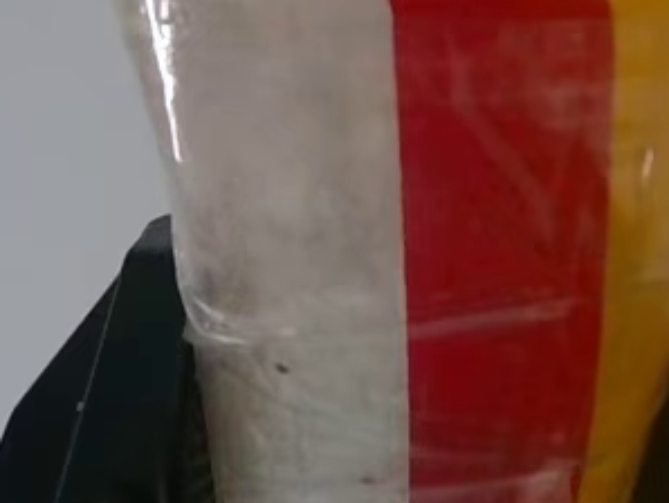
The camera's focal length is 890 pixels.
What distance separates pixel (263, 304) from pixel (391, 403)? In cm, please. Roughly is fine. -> About 1 cm, straight-line.
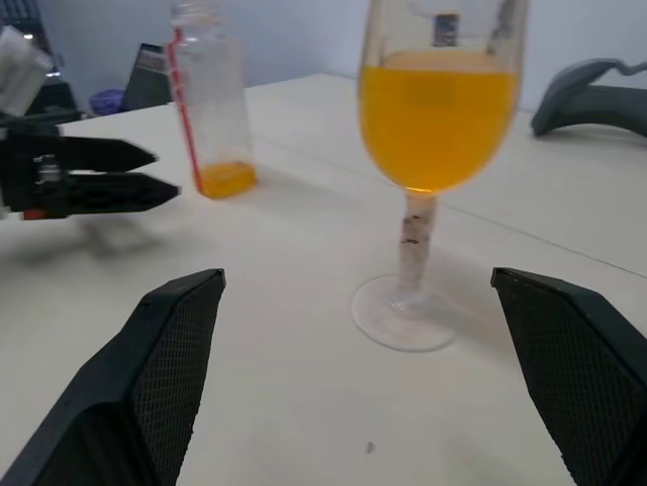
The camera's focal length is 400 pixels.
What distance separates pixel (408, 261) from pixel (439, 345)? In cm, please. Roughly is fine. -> About 5 cm, straight-line.
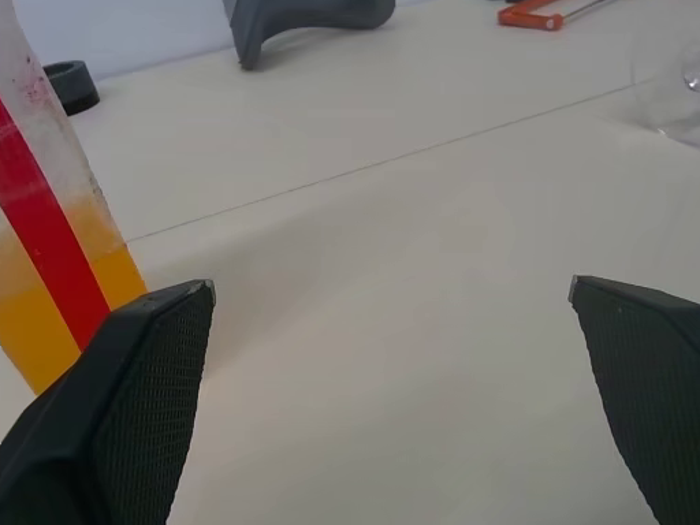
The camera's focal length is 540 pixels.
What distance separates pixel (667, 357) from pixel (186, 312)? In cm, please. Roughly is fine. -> About 7 cm, straight-line.
